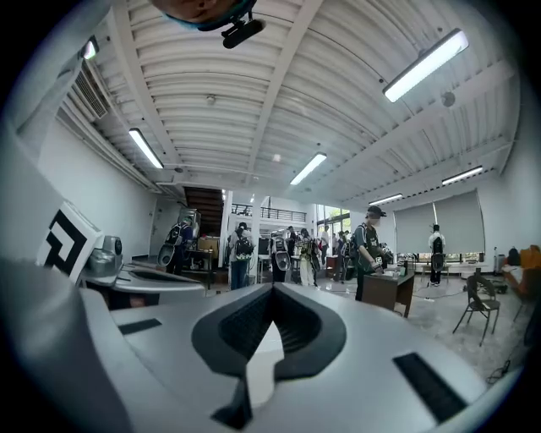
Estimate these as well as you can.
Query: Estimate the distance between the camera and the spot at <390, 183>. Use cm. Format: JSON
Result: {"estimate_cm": 309}
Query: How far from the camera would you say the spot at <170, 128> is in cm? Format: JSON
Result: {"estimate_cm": 162}
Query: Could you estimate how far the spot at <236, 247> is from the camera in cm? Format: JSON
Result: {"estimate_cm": 235}
